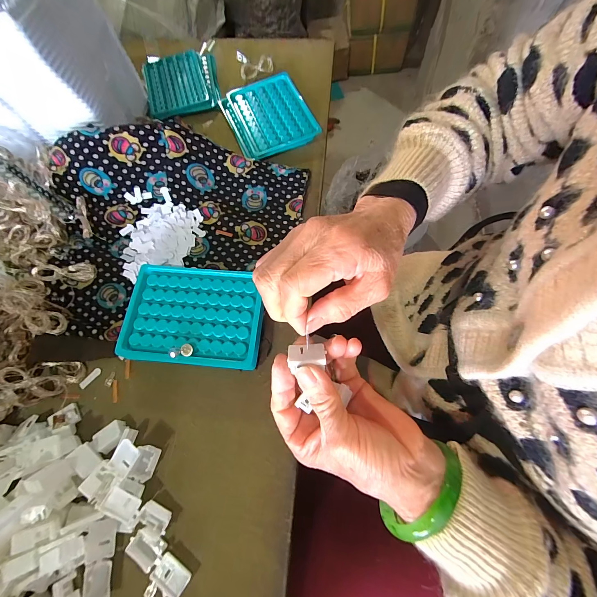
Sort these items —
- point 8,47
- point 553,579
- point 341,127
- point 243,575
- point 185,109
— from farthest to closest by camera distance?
point 341,127 > point 185,109 > point 8,47 > point 243,575 > point 553,579

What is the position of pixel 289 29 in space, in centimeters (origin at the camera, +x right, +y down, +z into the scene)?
(-4.3, -126.1, 135.0)

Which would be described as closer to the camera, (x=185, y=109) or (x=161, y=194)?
(x=161, y=194)

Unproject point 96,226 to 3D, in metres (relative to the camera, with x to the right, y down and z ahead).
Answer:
(-0.239, -0.086, 0.337)

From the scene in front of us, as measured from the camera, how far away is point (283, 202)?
349mm

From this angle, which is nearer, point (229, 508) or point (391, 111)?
point (229, 508)

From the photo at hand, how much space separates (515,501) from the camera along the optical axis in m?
0.212

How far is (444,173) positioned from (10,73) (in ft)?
1.392

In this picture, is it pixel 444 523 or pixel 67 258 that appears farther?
pixel 67 258

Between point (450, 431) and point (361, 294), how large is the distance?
0.179 m

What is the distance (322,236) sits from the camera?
7.00 inches

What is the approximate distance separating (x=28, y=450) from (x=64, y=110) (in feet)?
1.136

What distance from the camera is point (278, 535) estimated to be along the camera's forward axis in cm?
23.3

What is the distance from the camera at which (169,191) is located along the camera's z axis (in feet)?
1.115

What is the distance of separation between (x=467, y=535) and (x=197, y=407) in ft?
0.765

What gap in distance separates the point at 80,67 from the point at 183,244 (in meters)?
0.209

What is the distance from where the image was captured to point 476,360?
20.3 cm

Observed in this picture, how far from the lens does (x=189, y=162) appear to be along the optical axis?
33.9 cm

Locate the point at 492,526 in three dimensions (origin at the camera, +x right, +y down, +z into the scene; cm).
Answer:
(13.0, 15.4, 19.1)

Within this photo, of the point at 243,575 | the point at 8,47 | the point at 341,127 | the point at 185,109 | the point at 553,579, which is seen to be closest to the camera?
the point at 553,579

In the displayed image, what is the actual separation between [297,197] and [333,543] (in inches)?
14.70

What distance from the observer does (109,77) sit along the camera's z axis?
33.9 centimetres

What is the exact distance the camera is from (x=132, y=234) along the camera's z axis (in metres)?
0.339
